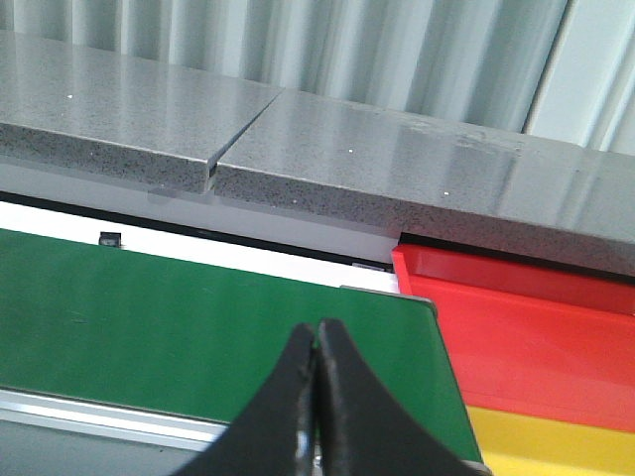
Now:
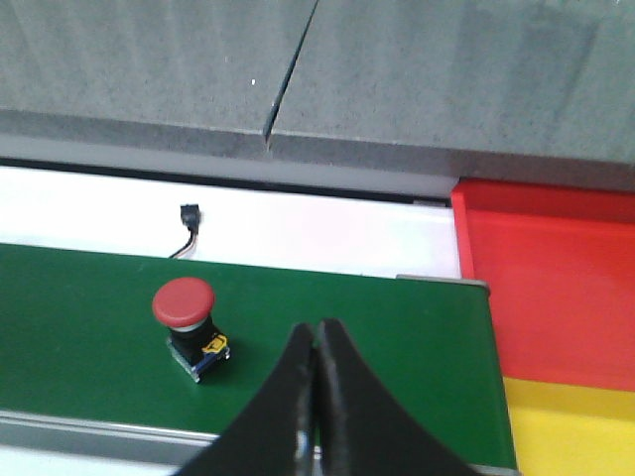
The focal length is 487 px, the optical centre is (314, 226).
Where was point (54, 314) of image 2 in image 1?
out of view
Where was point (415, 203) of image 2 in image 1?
[354, 265]
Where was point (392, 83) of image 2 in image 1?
[337, 154]
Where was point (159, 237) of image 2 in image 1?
hidden
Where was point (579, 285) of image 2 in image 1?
[523, 344]
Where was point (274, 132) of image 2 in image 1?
[220, 164]
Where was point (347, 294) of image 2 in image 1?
[285, 294]
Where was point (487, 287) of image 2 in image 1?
[434, 305]
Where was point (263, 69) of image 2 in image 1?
[214, 128]
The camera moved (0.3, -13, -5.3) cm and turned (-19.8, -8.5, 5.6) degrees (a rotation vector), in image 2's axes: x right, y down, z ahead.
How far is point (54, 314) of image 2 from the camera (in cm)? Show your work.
Match in image 1: out of view, so can't triangulate
Estimated depth ≈ 38.5 cm
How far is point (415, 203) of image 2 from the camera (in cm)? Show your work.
Match in image 1: (354, 265)
Lens distortion: small
With the camera's turn undone = (354, 265) rotated by (19.8, 8.5, -5.6) degrees = (427, 84)
Disparity in y = 84 - 203 = -119 px
Pixels from centre = 84 - 226 = -142 px
Depth = (focal length × move down - pixels from centre × move ahead) / disparity = (487 × (-13) - (-142) × (-5.3)) / (-119) = (-6331 - 752.6) / (-119) = -7083.6 / (-119) = 59.5 cm
